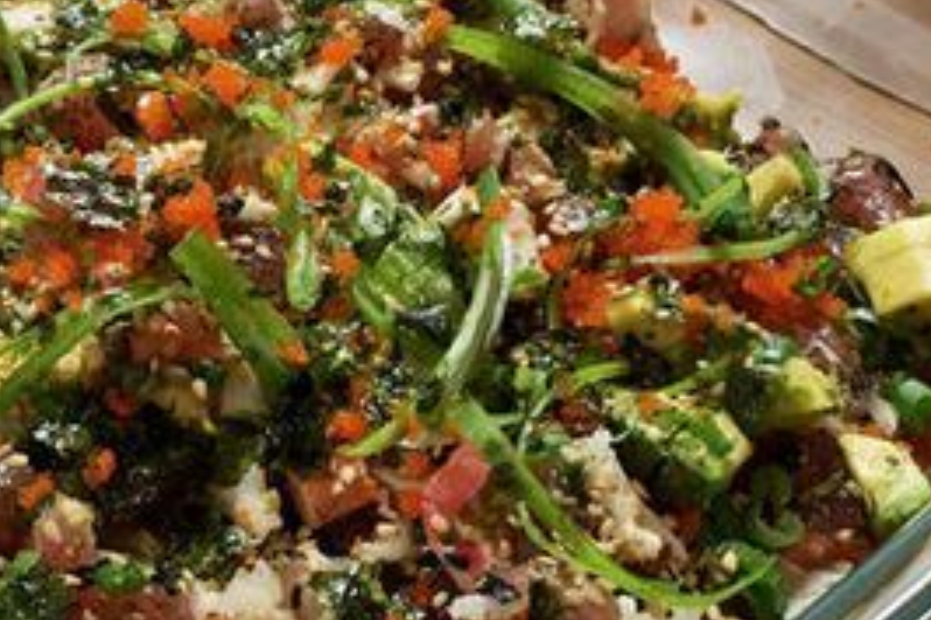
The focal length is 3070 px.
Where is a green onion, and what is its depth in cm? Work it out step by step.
Location: (568, 530)
Edges: (449, 418), (705, 607)
Apparent size = √((705 - 449)² + (607 - 418)²) = 318 px
Real size ≈ 4.0 cm
Depth = focal length × real size / apparent size = 3070 × 4.0 / 318 = 38.6 cm
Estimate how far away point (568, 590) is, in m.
0.385
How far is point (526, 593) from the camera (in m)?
0.383
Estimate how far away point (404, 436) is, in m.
0.397
